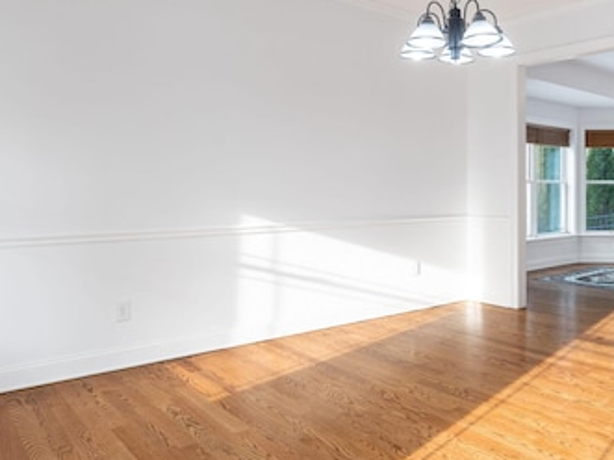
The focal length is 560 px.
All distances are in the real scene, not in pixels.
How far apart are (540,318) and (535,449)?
8.43 ft

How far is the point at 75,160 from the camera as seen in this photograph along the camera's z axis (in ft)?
11.9

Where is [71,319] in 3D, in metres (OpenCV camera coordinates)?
(-1.36, 0.52, 3.70)

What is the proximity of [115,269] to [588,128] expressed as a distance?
7309 mm

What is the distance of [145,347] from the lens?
394 cm

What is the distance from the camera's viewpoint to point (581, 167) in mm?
8187

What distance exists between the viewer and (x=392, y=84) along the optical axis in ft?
16.3

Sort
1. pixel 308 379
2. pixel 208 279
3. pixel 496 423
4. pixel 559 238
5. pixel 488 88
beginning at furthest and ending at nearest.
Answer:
pixel 559 238, pixel 488 88, pixel 208 279, pixel 308 379, pixel 496 423

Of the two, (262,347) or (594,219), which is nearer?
(262,347)

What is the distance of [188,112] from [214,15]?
28.8 inches

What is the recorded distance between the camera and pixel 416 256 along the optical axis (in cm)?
520

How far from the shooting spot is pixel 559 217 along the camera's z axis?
8239 millimetres

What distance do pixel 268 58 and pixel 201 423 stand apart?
103 inches

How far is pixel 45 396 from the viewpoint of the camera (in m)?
3.46

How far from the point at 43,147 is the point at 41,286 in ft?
2.65

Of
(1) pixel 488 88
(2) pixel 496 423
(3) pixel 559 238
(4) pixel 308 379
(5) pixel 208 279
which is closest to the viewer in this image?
(2) pixel 496 423

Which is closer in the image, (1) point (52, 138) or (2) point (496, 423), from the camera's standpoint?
(2) point (496, 423)

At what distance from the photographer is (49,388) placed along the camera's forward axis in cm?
358

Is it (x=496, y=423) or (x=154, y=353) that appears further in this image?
(x=154, y=353)

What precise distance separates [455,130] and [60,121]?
11.3 feet

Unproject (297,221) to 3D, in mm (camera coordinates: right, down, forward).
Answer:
(-47, -77, 4480)

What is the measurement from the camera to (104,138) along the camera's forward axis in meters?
3.71

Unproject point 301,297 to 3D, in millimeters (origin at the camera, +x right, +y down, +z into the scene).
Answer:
(-14, 523, 4576)
